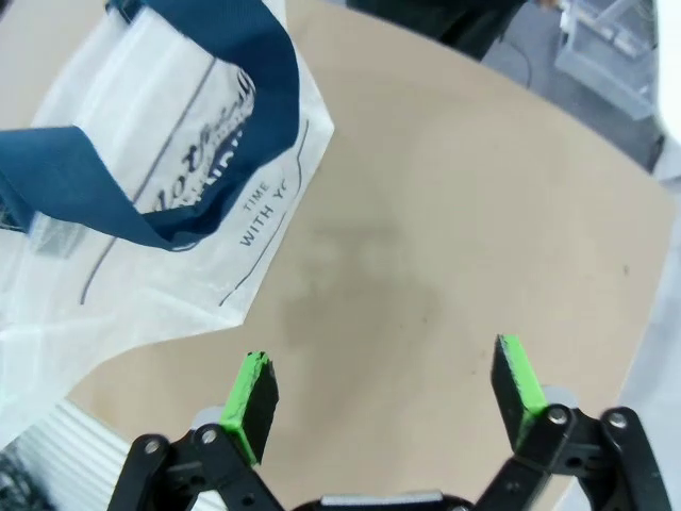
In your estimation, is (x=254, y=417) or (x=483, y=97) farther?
(x=483, y=97)

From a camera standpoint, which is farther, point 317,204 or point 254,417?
point 317,204

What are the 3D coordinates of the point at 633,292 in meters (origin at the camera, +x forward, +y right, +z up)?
(0.416, 0.395, -0.039)

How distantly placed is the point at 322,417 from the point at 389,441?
0.08m

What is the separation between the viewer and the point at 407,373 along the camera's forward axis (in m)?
0.41

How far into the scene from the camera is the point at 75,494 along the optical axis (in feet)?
1.27

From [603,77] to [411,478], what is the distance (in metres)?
1.59

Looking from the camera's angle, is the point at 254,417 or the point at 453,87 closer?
the point at 254,417

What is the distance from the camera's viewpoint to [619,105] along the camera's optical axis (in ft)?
4.09

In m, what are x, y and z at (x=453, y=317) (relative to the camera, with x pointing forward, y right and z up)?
(0.409, 0.123, -0.060)

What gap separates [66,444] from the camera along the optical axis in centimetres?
38.9

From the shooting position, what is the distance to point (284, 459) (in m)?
0.40

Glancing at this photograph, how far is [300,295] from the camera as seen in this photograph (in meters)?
0.41

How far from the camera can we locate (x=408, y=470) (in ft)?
1.32

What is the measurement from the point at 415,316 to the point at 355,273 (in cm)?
8.0

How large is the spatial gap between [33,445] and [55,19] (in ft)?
2.18

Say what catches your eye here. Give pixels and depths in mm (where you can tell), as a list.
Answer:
- blurred greyish box (601, 54): 1238 mm
- bag (161, 203)

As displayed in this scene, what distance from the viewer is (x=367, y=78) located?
41.6 cm
